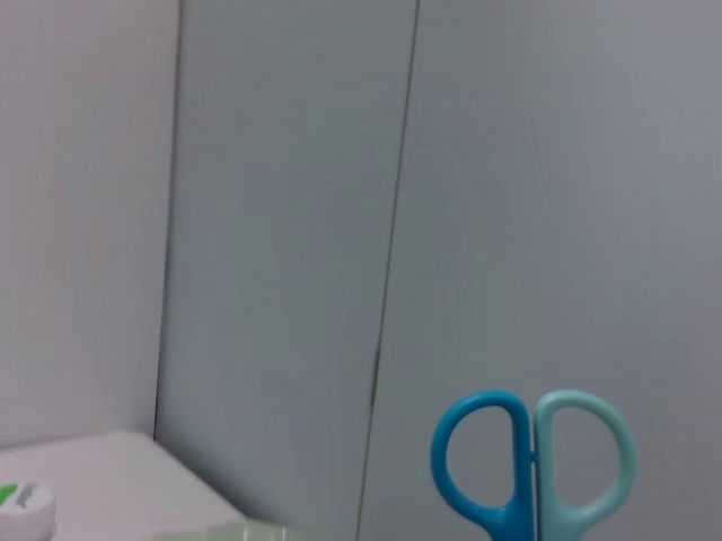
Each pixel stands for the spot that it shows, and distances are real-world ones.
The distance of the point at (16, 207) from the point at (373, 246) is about 40.4 cm.
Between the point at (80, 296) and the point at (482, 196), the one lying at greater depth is the point at (80, 296).
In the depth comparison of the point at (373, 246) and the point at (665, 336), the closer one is the point at (665, 336).
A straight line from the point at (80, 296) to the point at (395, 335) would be 42.1 cm long.
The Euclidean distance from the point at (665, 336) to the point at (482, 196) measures 14.7 cm.
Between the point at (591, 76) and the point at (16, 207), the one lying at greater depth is the point at (16, 207).
